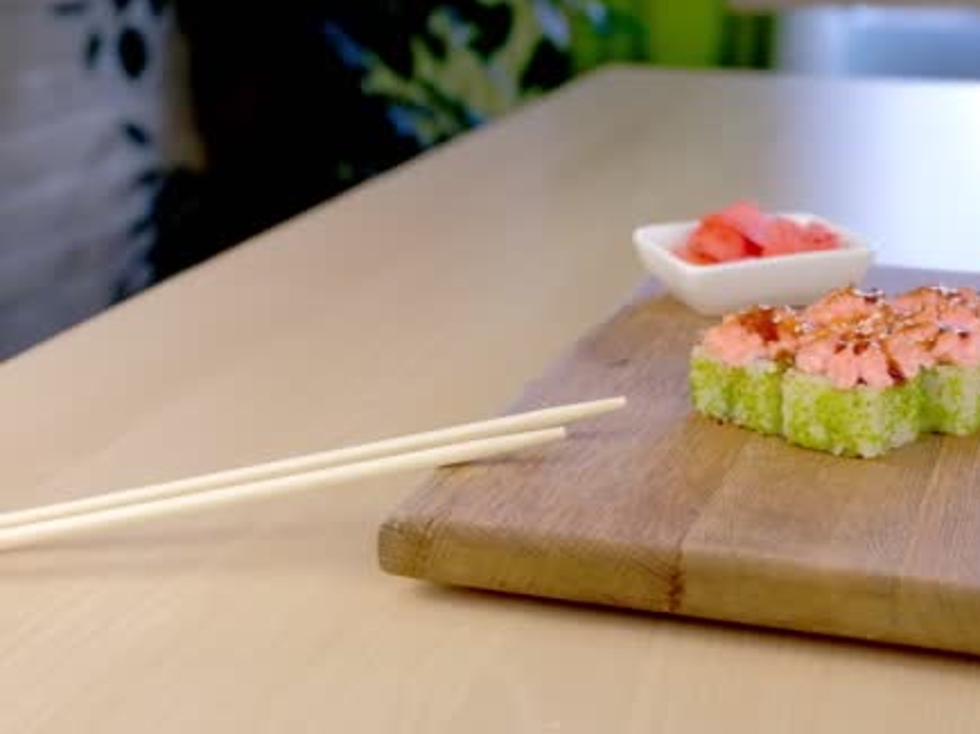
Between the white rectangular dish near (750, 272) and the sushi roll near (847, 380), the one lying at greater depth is the white rectangular dish.
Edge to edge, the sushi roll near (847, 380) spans 0.034m.
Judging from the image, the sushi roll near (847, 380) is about 0.048m long.
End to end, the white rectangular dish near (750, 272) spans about 0.078m.
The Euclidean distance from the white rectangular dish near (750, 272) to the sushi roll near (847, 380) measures 0.162m.
